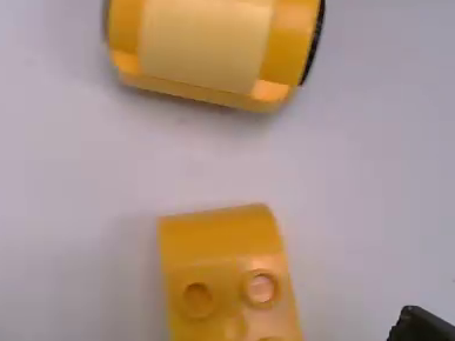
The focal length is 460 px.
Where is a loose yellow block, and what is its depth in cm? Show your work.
Position in the image: (235, 323)
Edge pixels: (170, 337), (298, 320)
Span in the image = sqrt((298 - 170)^2 + (337 - 320)^2) = 129 px
True span: about 3.1 cm
Distance from the camera = focal length * true span / span in the image = 460 * 3.1 / 129 = 11.1 cm
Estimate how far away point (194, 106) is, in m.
0.147
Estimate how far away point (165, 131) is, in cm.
14.5
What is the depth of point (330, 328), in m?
0.129
